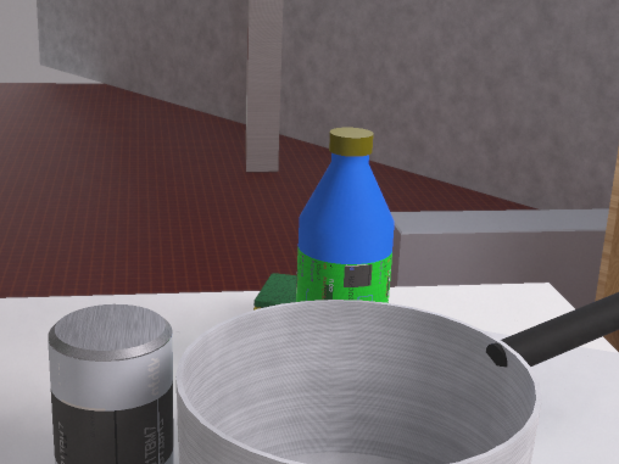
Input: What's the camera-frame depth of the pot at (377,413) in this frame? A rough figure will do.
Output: 0.66 m
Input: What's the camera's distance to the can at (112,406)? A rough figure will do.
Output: 0.57 m
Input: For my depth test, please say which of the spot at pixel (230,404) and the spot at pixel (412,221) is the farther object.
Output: the spot at pixel (412,221)
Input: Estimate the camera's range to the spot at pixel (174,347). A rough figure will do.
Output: 0.82 m
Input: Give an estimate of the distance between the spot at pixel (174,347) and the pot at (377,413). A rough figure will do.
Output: 0.23 m
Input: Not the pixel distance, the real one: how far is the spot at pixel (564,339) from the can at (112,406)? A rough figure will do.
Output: 0.27 m
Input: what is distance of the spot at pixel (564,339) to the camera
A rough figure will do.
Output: 0.59 m
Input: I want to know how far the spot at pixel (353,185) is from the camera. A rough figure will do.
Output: 0.67 m
